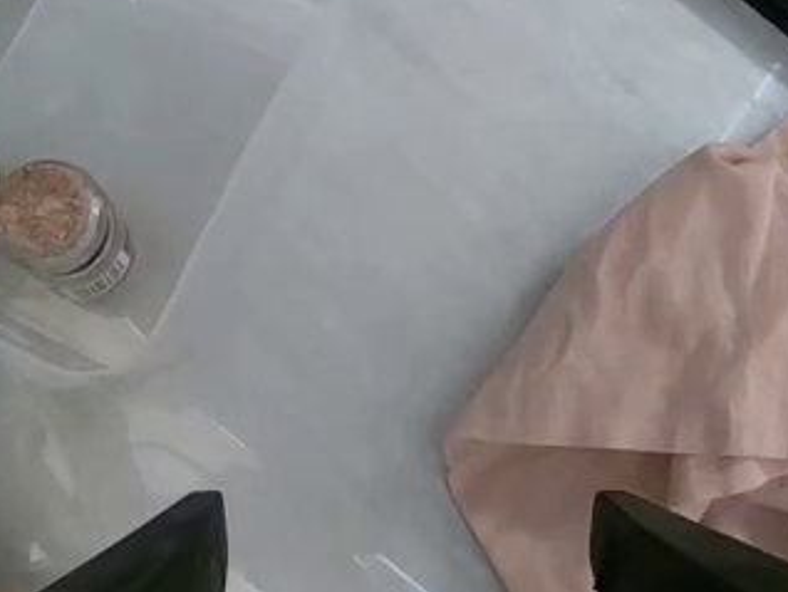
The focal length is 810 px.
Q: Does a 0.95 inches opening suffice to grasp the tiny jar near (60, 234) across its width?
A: No.
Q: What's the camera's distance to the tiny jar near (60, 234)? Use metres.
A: About 0.266 metres.
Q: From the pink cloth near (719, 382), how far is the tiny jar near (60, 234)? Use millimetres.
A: About 228 millimetres.
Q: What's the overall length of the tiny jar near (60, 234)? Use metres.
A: About 0.058 metres.
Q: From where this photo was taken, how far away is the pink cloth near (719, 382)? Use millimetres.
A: About 275 millimetres.
